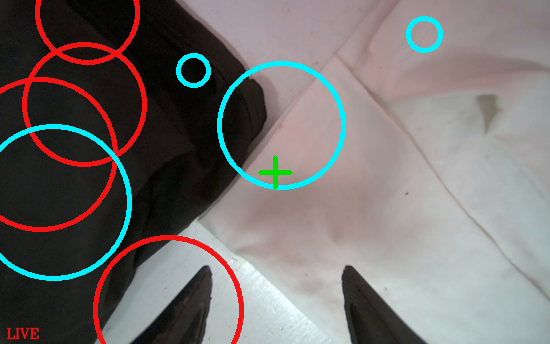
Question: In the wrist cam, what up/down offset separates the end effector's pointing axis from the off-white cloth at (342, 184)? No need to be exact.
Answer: up 32 millimetres

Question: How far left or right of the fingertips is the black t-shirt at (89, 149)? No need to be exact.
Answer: left 53 millimetres

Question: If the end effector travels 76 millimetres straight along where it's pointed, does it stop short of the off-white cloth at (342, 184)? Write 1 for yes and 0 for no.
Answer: 0

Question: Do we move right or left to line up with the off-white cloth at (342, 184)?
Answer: right

